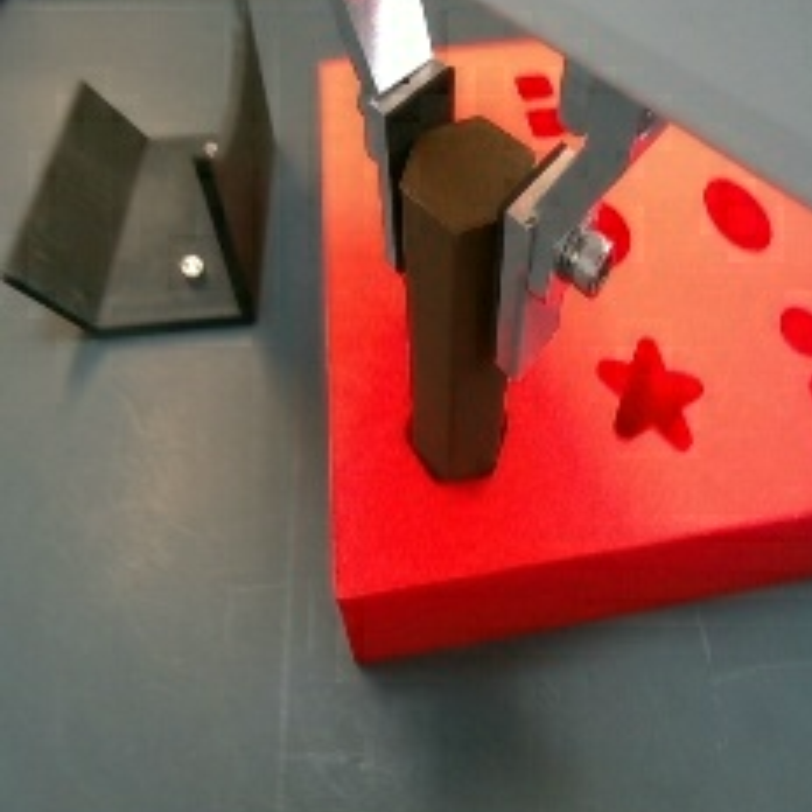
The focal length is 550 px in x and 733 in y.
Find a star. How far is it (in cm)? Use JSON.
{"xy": [659, 397], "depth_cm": 19.3}
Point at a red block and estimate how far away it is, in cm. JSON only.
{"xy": [722, 418], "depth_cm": 19.0}
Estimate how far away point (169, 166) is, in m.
0.317
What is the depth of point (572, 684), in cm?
19.6
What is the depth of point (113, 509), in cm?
22.5
